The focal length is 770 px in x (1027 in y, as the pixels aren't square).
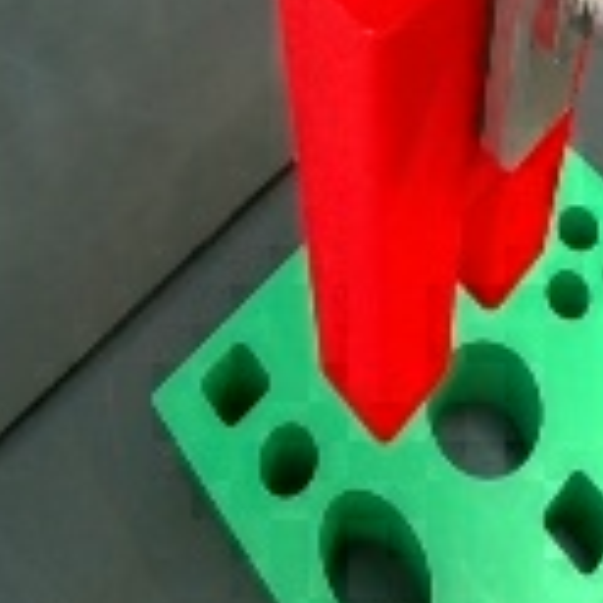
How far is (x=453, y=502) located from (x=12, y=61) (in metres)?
0.261

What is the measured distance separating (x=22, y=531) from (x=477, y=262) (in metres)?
0.295

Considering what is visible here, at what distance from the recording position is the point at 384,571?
37.1 cm

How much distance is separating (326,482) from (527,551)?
8.9 centimetres

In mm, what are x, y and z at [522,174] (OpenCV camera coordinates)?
(51, -22, 172)

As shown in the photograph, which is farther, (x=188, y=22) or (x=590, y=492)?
(x=188, y=22)

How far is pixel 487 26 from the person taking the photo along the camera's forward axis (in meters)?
0.124

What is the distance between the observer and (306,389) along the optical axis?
36.4cm

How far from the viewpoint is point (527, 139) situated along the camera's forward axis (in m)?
0.139

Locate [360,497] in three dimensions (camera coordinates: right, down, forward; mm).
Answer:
(27, 65, 347)

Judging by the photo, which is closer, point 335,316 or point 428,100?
point 428,100

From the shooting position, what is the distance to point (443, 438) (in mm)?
395

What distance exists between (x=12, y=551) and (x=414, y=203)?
0.327 meters

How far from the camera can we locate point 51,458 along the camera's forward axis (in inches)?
16.64

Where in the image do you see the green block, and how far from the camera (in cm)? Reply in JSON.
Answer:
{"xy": [502, 502], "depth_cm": 33.0}

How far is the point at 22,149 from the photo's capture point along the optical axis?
0.397 meters

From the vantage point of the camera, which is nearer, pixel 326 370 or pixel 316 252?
pixel 316 252

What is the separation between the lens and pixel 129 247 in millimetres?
437
